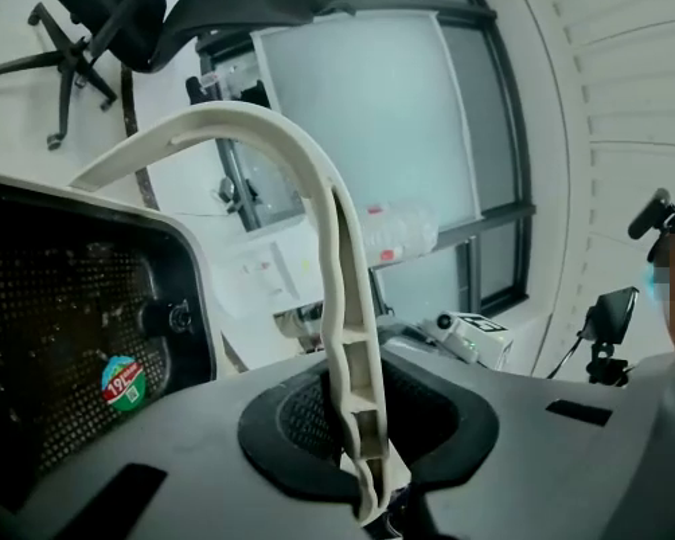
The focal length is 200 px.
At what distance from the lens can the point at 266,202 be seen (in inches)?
58.32

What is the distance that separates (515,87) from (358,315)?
2.050 m

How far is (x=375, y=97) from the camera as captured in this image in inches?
38.29

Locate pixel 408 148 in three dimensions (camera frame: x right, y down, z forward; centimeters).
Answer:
(44.2, -77.1, 110.5)

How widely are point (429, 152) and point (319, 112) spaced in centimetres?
75.0

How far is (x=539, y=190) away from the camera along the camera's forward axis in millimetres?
1069

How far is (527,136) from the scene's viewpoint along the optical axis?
3.184 feet

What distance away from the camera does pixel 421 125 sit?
1.043m

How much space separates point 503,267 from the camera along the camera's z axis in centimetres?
153.4

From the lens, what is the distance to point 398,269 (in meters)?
1.387

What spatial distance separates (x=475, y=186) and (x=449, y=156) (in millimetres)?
290

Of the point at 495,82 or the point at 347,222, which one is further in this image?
the point at 495,82

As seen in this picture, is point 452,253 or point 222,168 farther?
point 452,253

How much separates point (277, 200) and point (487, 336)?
1570 mm

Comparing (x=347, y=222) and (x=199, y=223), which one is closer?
(x=347, y=222)

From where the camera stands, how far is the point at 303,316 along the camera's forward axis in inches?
50.57

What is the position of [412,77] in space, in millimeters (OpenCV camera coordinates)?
(459, -1227, 911)
